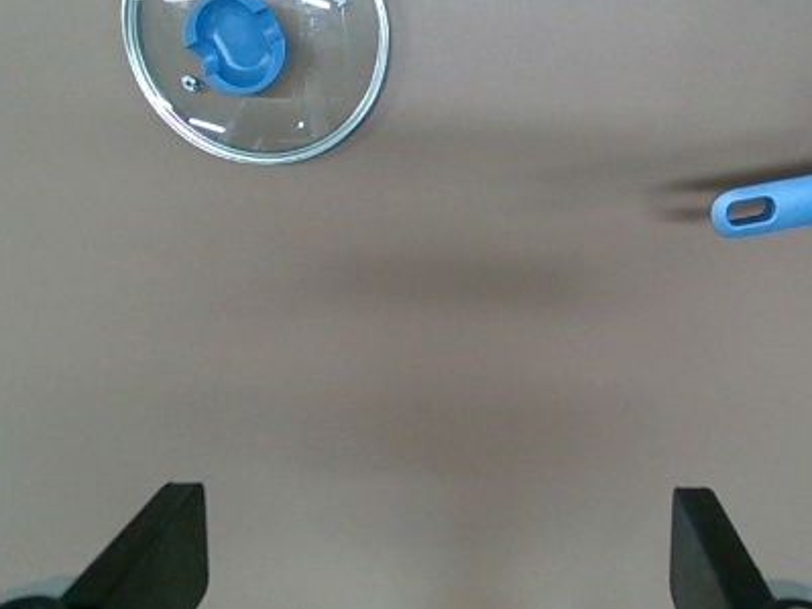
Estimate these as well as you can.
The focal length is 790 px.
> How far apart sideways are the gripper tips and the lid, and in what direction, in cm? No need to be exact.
left: 13 cm
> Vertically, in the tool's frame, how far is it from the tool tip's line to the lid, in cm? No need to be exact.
up: 12 cm
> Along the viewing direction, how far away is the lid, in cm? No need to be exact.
approx. 47 cm
